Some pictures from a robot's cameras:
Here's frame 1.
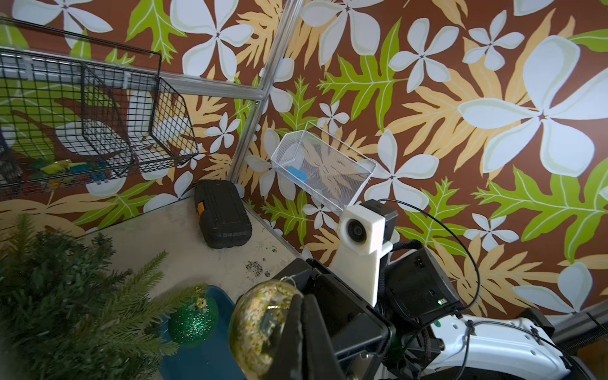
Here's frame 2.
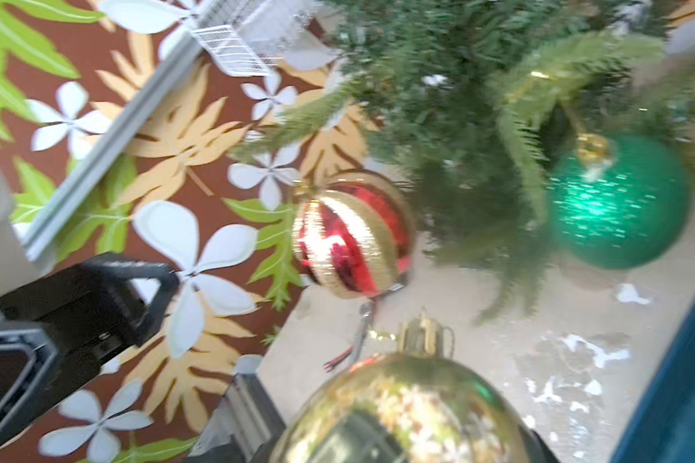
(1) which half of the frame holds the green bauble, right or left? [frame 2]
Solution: Right
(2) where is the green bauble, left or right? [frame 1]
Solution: Left
